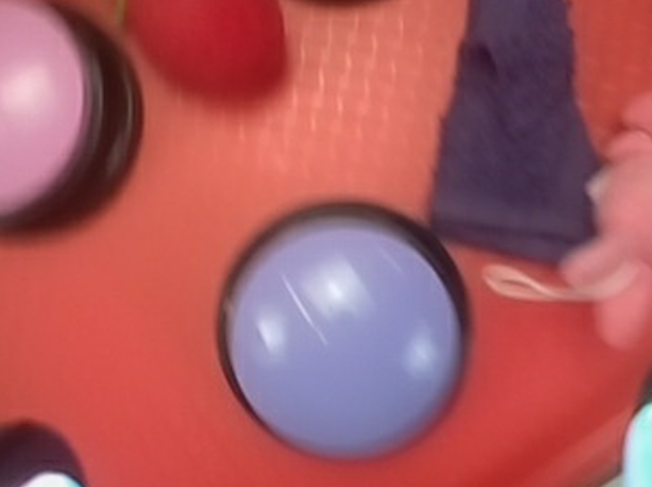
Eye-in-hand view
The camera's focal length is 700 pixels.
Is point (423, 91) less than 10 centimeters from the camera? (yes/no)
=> No
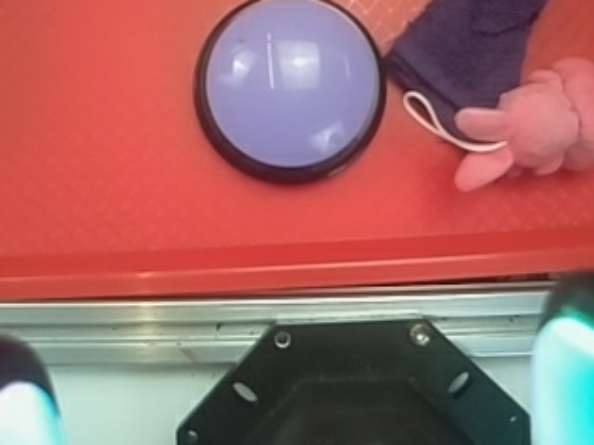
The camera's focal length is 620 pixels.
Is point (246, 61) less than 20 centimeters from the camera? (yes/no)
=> No
